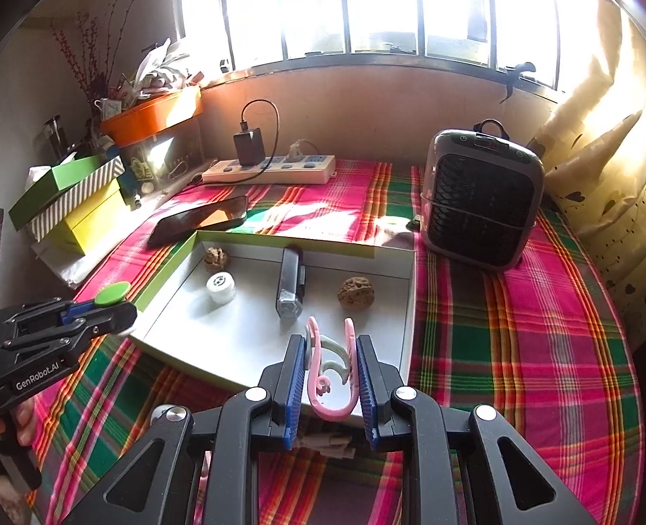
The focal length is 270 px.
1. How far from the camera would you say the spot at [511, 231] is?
~0.20 m
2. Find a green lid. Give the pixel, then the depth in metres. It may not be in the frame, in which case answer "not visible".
[112, 294], 0.14 m
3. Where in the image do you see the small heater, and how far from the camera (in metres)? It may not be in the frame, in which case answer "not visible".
[479, 199], 0.20 m
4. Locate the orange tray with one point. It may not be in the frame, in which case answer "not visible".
[152, 113]
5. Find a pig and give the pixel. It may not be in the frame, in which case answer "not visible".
not visible
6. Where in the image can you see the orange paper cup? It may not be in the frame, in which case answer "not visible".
not visible
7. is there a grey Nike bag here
no
